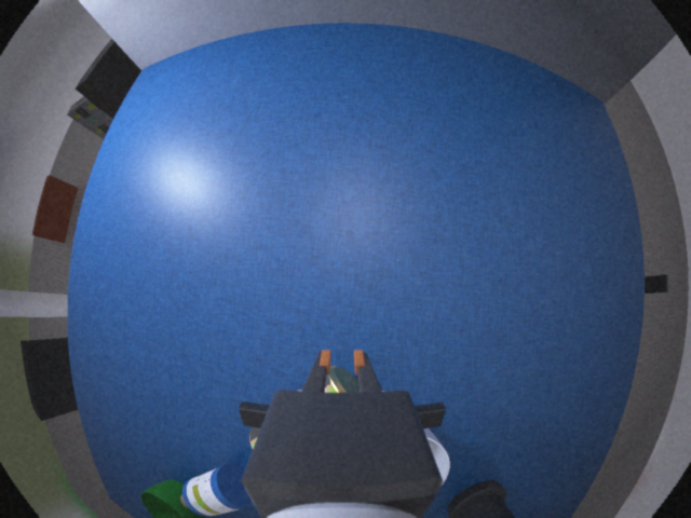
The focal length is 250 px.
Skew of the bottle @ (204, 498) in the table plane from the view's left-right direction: 39 deg
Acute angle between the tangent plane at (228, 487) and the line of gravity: 0 deg
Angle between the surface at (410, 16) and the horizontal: 90 deg
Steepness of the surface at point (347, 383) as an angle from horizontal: 89 deg
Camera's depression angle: 82 deg
